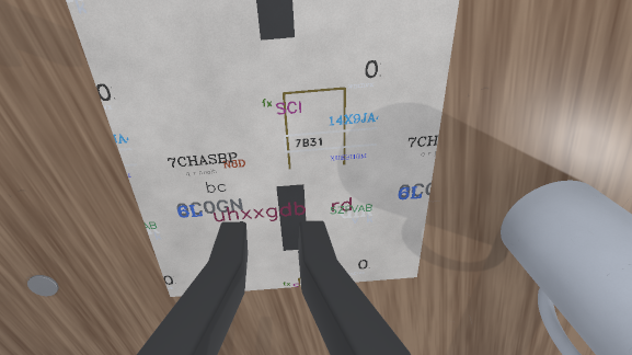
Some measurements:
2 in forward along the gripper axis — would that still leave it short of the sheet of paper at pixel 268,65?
Yes.
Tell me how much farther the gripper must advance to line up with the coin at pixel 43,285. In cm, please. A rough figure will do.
About 9 cm along the axis.
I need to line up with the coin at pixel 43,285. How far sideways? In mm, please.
Roughly 188 mm left for the coin at pixel 43,285.
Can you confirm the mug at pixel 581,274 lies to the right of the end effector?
Yes.
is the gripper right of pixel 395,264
No.
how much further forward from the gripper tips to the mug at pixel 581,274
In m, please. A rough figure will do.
Looks like 0.03 m.
